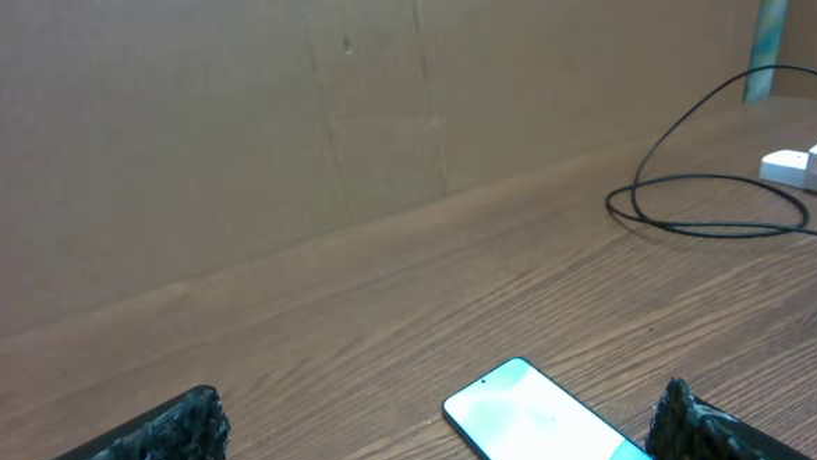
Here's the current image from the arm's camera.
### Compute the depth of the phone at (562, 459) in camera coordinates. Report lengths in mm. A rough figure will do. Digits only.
265

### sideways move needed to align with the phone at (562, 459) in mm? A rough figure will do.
right 68

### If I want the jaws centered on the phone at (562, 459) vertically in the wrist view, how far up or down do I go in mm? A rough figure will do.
down 154

